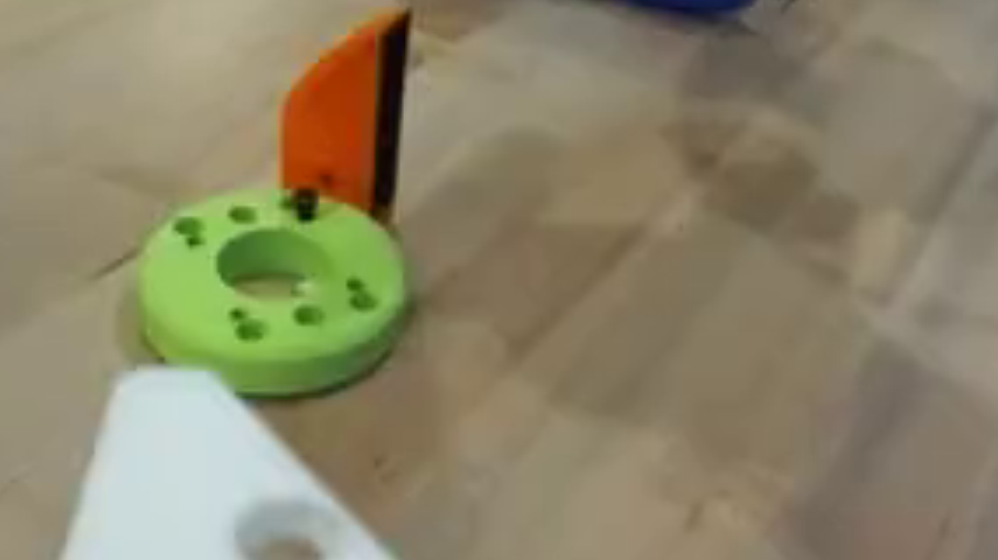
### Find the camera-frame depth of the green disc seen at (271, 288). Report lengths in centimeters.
Around 43.5 centimeters.

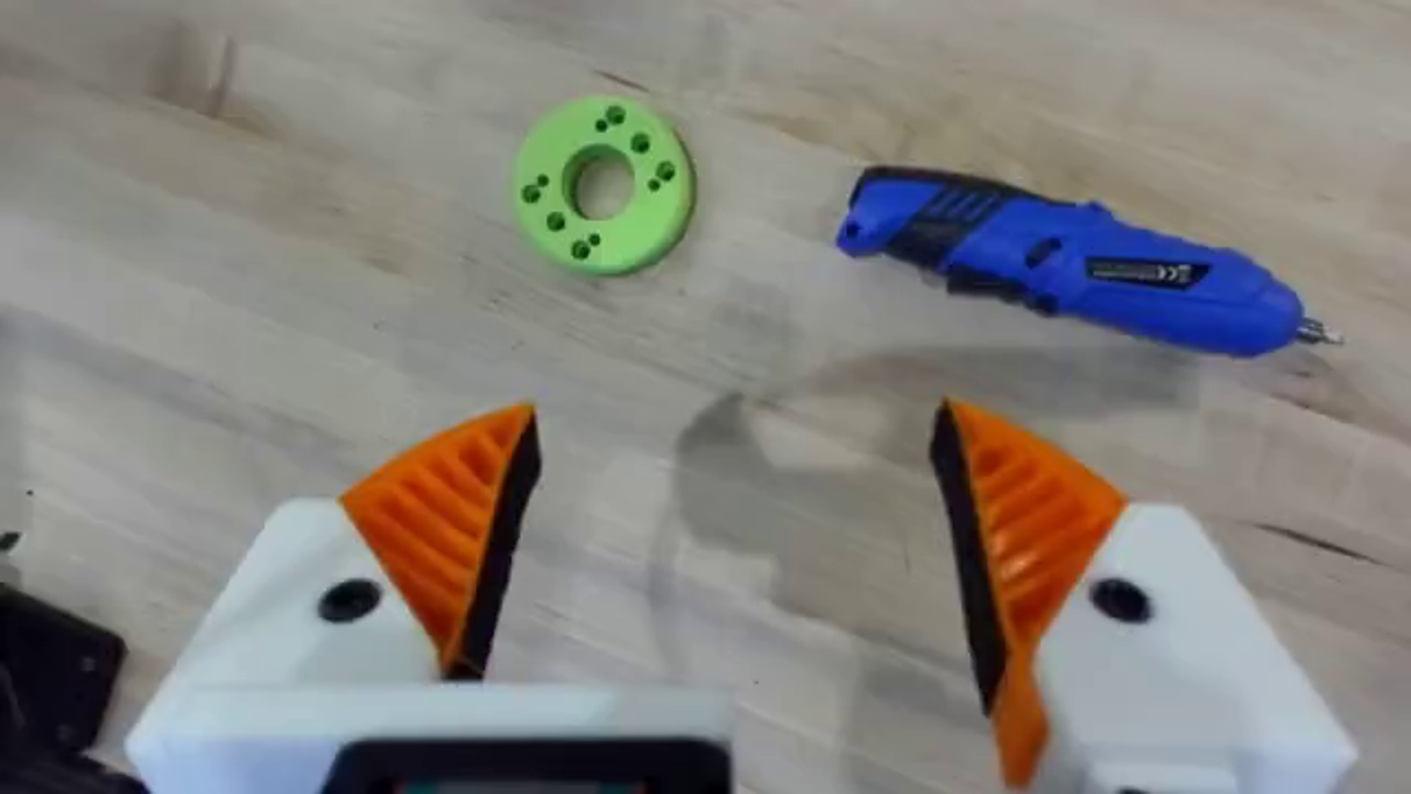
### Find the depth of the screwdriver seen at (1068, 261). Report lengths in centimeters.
Around 34.6 centimeters.

